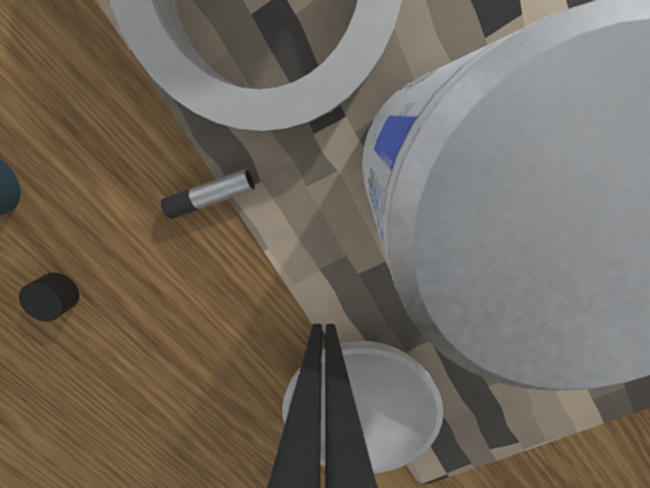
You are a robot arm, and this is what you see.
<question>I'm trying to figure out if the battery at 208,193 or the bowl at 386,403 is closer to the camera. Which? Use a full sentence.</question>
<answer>Comparing the battery at 208,193 and the bowl at 386,403, the smaller distance from the camera belongs to the battery.</answer>
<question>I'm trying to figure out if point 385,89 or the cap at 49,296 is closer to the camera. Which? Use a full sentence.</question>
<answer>Comparing point 385,89 and the cap at 49,296, the smaller distance from the camera belongs to point 385,89.</answer>
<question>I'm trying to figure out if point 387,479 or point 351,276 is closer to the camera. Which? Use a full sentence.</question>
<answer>Comparing point 387,479 and point 351,276, the smaller distance from the camera belongs to point 351,276.</answer>
